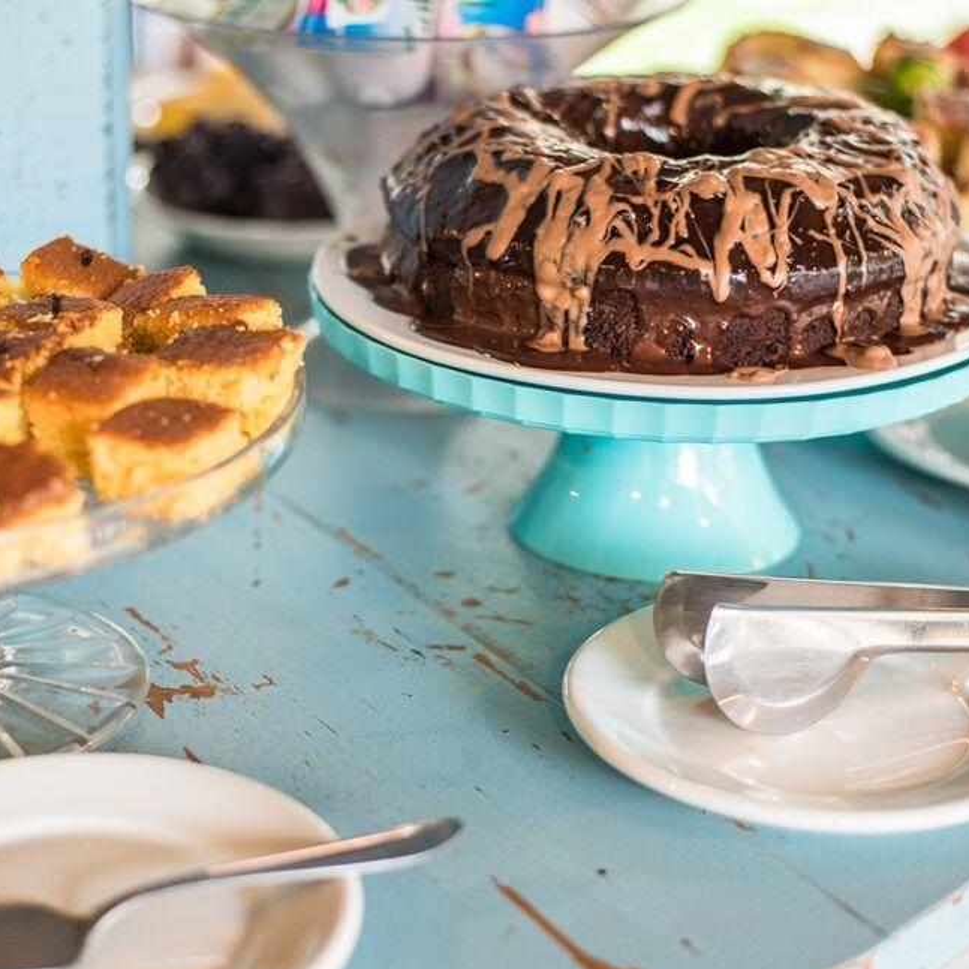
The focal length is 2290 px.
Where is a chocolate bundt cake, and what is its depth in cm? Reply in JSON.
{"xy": [671, 231], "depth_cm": 94.9}
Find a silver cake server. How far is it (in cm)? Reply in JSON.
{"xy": [54, 929], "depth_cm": 75.2}
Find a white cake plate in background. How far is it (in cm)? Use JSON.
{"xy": [839, 758], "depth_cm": 86.2}
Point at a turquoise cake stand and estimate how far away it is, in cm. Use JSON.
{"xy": [659, 456], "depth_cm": 104.1}
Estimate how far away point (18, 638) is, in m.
0.967
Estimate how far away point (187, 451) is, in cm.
82.0
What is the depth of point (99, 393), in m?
0.842
